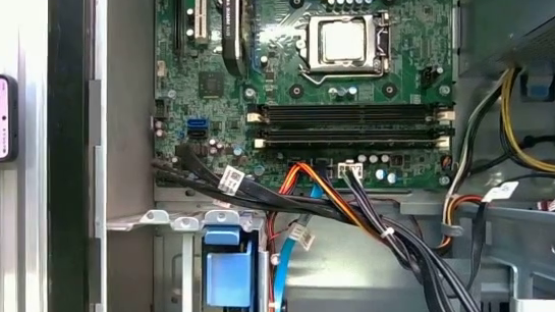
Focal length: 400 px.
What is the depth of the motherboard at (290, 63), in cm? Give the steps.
True span ≈ 24.4 cm
Edges: (157, 63), (452, 65)
Span in pixels = √((452 − 157)² + (65 − 63)²) = 295 px
Distance = focal length × true span ÷ span in pixels = 400 × 24.4 ÷ 295 = 33.1 cm
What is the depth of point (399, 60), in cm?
32.8
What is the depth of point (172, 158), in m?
0.339
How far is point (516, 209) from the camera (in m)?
0.233
